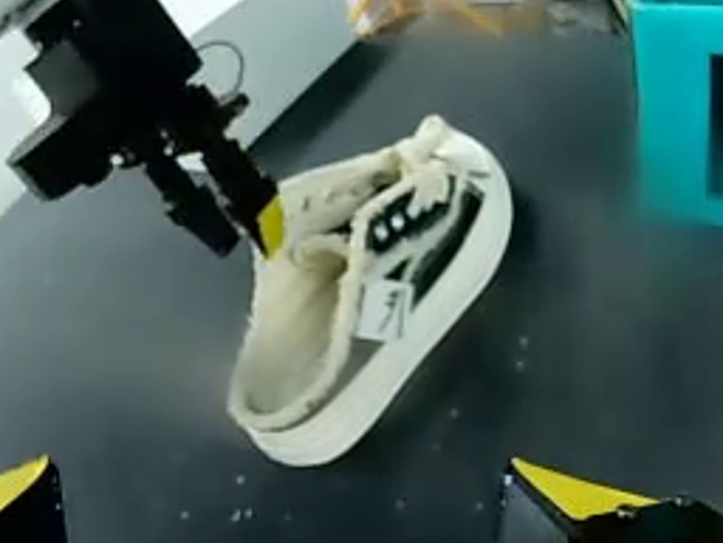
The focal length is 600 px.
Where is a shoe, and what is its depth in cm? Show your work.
Pixel: (391, 230)
Edges: (286, 227), (431, 346)
Span in the image = √((431 - 286)² + (346 - 227)²) = 188 px
Physical span ≈ 11.0 cm
Distance from the camera = focal length · physical span / span in the image = 600 · 11.0 / 188 = 35.1 cm
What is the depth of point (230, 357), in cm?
41.7
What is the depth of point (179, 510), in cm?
33.8
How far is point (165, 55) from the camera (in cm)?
29.6
